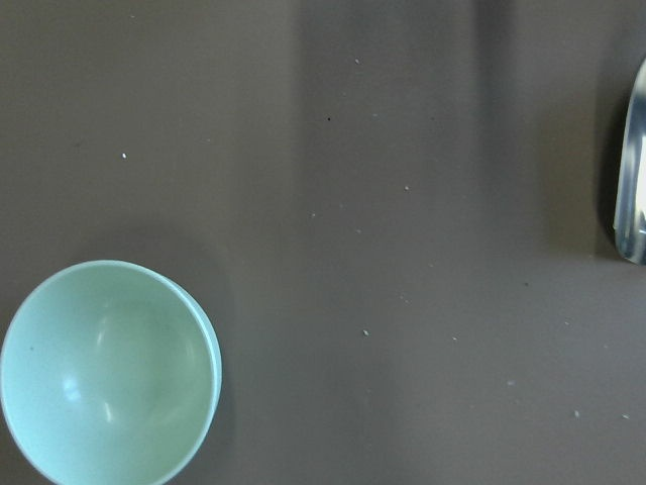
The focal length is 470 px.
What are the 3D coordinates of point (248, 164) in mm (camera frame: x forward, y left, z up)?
(324, 52, 53)

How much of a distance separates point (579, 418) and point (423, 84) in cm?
23.5

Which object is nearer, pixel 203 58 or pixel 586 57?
pixel 586 57

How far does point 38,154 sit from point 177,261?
13.4 cm

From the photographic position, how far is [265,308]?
1.041 ft

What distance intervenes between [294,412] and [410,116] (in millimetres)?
212

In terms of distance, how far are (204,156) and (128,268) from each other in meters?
0.098

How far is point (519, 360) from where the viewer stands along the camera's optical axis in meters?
0.294

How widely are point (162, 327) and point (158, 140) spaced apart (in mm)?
132

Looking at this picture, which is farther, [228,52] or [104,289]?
[228,52]

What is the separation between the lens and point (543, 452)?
29.0 centimetres

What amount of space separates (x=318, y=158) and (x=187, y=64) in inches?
4.65

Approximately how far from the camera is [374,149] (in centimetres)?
31.4

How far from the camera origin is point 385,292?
307mm

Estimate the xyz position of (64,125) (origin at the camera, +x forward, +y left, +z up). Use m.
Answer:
(0.343, 0.191, 0.085)

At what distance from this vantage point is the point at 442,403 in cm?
29.9

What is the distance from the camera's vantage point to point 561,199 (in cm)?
29.6

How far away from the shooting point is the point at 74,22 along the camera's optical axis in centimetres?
34.6

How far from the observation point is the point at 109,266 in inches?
10.93

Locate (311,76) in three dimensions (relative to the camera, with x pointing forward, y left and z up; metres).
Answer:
(0.322, 0.009, 0.113)

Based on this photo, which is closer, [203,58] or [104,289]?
[104,289]
